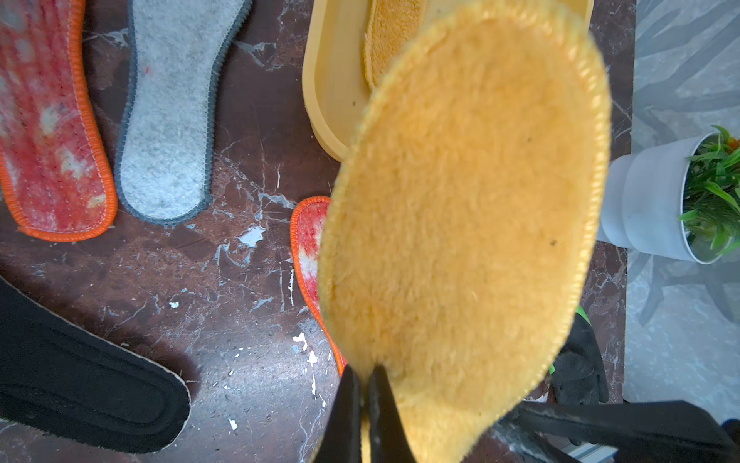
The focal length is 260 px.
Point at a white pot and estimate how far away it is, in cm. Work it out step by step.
Pixel: (641, 224)
Edges: (653, 147), (658, 254)
Size in pixels = sqrt((658 - 653)**2 + (254 - 147)**2) = 107 px
Real size ~ 11.3 cm
Distance = focal length * real size / size in pixels = 260 * 11.3 / 107 = 27.5 cm
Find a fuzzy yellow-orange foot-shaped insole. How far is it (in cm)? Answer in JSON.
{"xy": [394, 21], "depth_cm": 24.6}
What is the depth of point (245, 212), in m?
0.225
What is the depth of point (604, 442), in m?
0.110
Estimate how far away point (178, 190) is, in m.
0.202
